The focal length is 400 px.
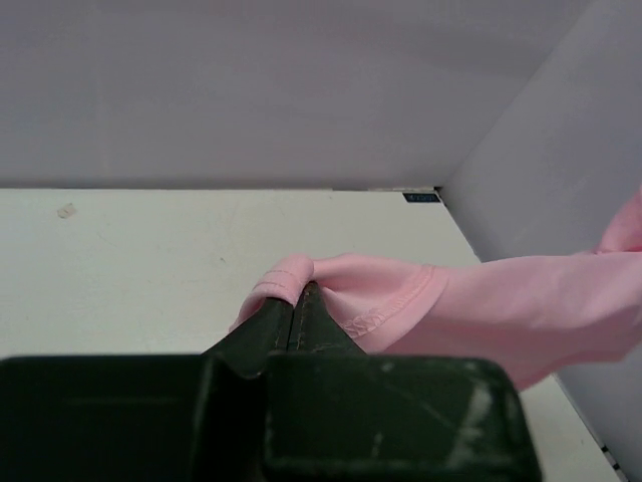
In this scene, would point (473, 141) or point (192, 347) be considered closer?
point (192, 347)

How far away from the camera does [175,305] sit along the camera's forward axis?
60.4 cm

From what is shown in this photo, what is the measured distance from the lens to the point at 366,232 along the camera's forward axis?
2.785 feet

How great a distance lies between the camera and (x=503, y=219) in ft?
3.004

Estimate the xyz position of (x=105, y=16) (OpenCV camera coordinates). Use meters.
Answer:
(-0.263, -0.288, 0.492)

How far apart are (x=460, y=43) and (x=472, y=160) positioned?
1.112ft

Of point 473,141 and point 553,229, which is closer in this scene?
point 553,229

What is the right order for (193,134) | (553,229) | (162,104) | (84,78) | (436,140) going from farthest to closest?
(436,140)
(553,229)
(193,134)
(162,104)
(84,78)

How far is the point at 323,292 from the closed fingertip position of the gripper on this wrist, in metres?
0.010

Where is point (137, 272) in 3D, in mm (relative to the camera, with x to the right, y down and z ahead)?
(-277, 44, 618)

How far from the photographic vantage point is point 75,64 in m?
0.525

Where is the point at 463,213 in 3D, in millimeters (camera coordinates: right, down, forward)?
(389, -81, 1015)

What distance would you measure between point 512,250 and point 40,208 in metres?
0.939

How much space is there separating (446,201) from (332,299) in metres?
0.984

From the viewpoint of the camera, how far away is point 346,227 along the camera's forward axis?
2.748ft

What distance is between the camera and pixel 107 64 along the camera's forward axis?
538 millimetres

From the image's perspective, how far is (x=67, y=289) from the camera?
0.565 m

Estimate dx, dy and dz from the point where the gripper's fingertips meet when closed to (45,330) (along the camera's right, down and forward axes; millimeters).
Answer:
(-354, 98, 373)

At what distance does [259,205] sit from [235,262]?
15.4 centimetres

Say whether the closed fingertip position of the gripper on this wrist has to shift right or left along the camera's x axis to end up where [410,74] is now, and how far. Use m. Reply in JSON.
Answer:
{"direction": "right", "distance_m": 0.186}

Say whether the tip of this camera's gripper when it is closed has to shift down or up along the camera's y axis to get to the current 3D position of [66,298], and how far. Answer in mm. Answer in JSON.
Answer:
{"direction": "down", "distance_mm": 60}

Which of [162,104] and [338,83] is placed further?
[338,83]

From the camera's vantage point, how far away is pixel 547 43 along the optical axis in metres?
0.774

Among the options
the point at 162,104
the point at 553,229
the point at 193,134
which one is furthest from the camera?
the point at 553,229

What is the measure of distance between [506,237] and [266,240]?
0.561 meters

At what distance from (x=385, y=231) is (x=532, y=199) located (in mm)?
324

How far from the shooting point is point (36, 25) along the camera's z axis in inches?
18.77
